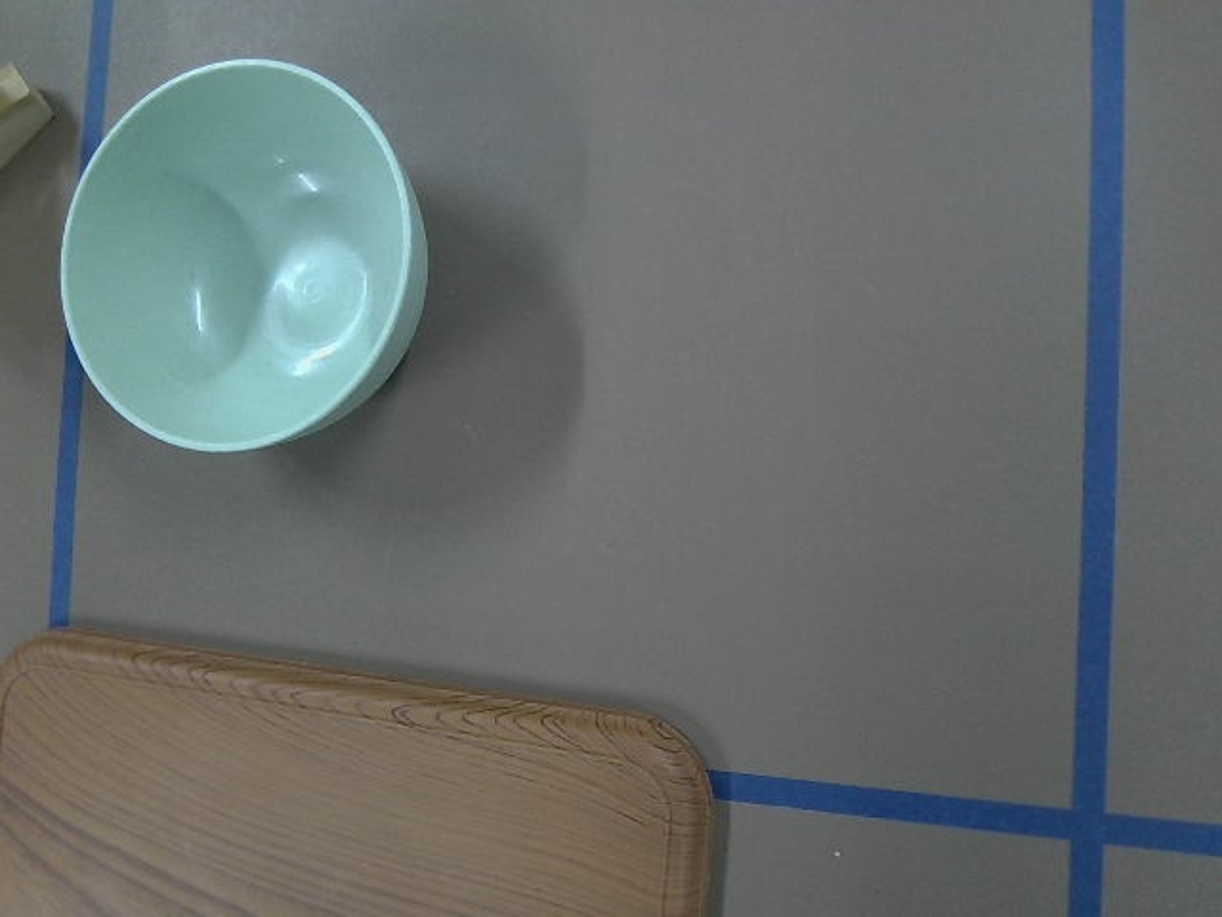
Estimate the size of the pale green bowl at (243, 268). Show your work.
Actual size ≈ 13.1 cm
Edge pixels: (73, 340), (401, 176)
Size in the image = sqrt((401 - 73)^2 + (340 - 176)^2) = 367 px
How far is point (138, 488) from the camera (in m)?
0.367
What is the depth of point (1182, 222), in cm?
29.0
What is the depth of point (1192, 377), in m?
0.287
